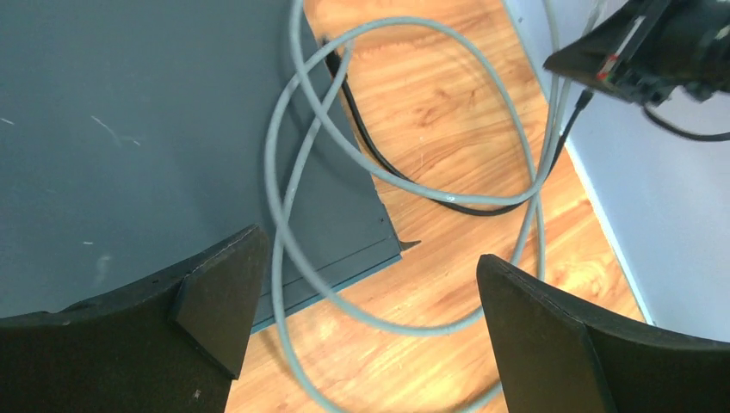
The distance between the camera and the point at (458, 54) comes out to 399 mm.
The straight-line distance between the point at (343, 204) and the point at (120, 189) is 143 mm.
The z-distance from the camera to the point at (495, 303) is 128 mm.
From where the picture was taken, the point at (126, 125) is about 229 mm away.
Between the point at (59, 96) and the point at (491, 255), the object deeper in the scene is the point at (59, 96).
